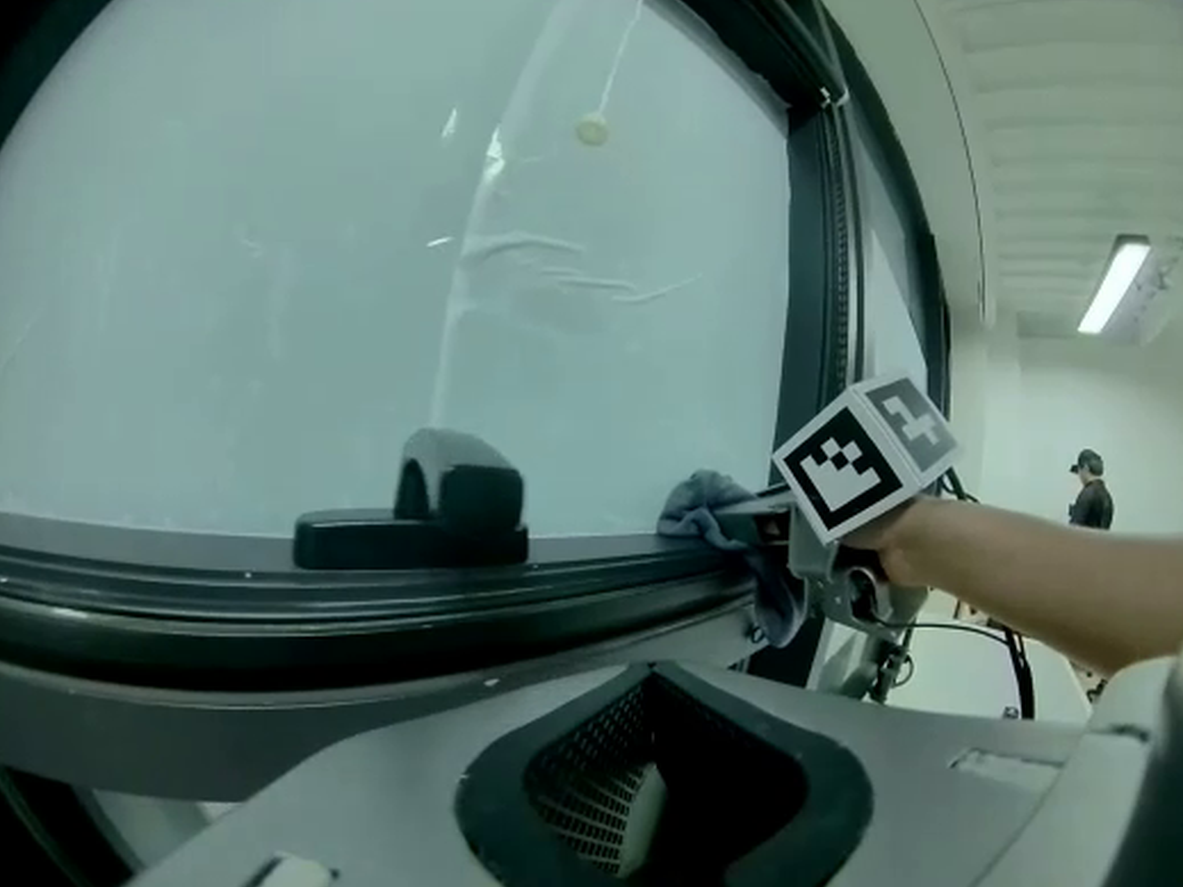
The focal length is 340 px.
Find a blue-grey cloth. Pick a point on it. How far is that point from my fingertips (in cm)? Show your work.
Where the fingertips would meet: at (656, 634), depth ≈ 11.0 cm
Blue-grey cloth: at (687, 514), depth ≈ 30.8 cm
Forward = object depth − fingertip depth = 30.8 − 11.0 = 19.8 cm
Right of the fingertips ≈ 4.2 cm
Down from the fingertips ≈ -1.9 cm
Distance = √(forward² + right² + down²) = √(19.8² + 4.2² + (-1.9)²) = 20.3 cm
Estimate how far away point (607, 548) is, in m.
0.239
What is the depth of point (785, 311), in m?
0.413
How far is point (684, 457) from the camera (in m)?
0.324
